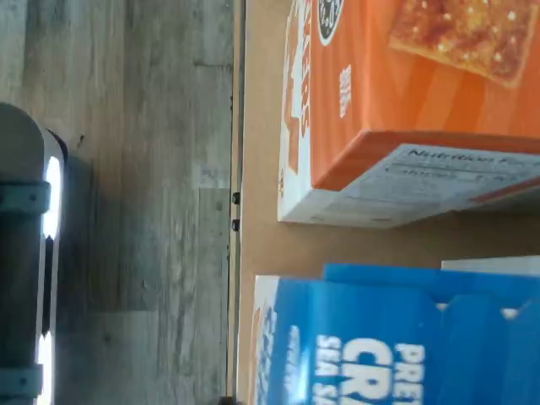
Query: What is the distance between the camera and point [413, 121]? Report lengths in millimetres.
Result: 121 millimetres, roughly.
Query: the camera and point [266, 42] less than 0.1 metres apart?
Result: no
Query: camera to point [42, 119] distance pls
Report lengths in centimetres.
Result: Maybe 103.6 centimetres.
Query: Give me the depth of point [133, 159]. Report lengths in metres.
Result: The depth is 1.044 metres.
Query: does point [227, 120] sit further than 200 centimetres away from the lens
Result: no
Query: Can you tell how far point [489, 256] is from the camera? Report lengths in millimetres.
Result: Depth: 326 millimetres.
